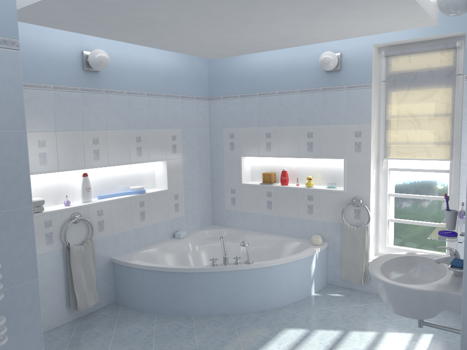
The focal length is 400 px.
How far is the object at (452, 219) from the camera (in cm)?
207.5
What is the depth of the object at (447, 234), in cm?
195.0
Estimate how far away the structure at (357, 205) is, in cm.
398.8
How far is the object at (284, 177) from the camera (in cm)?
453.6
